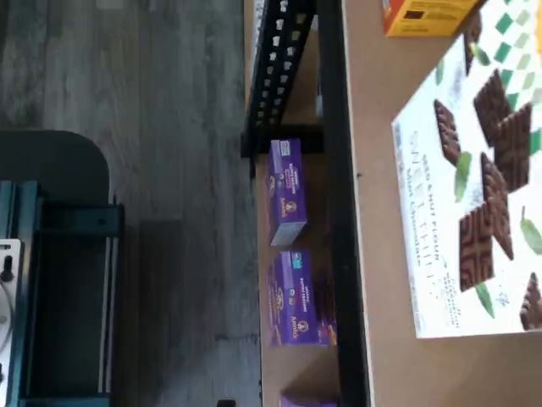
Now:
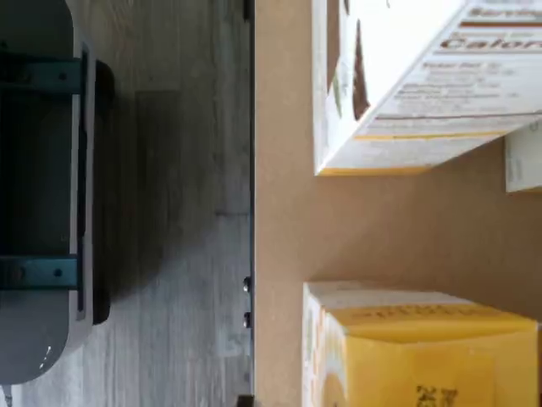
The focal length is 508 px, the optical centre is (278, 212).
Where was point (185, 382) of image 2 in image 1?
out of view
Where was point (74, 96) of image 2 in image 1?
[107, 238]
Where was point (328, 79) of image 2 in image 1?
[461, 281]
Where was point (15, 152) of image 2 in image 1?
[48, 291]
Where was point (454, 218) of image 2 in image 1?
[527, 370]
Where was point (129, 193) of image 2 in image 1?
[130, 321]
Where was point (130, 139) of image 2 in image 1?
[133, 267]
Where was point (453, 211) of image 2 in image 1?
[526, 365]
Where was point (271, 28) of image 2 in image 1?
[371, 220]
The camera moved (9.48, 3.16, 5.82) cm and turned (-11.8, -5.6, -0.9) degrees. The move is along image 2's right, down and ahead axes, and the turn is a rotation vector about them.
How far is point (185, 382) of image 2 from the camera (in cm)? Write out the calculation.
Match in image 1: out of view, so can't triangulate
Depth: about 94.1 cm
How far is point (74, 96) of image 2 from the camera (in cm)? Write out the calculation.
Match in image 1: (107, 238)
Lens distortion: small
Without the rotation = (107, 238) rotated by (11.8, 5.6, 0.9) degrees = (160, 131)
Parallax in x = 160 - 74 = 86 px
Pixels from centre = 160 - 278 = -118 px
Depth = (focal length * move right - pixels from centre * move ahead) / parallax = (508 * 9.48 - (-118) * 5.82) / 86 = (4815.84 - (-686.76)) / 86 = 5502.6 / 86 = 64.0 cm
